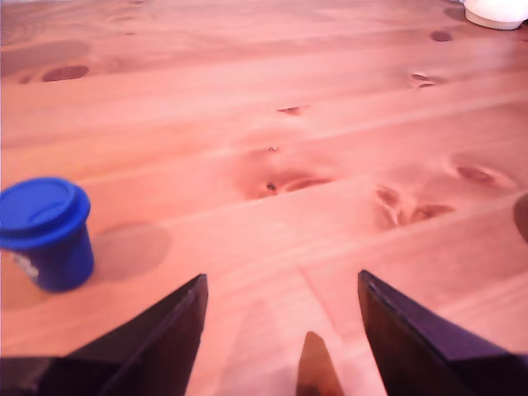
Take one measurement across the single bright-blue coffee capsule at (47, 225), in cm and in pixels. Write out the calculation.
Real span ≈ 4.6 cm
Edges: (47, 177), (47, 290)
Span in pixels = 290 - 177 = 113 px
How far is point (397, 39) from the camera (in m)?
0.424
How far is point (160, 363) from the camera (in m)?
0.093
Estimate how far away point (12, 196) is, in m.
0.140
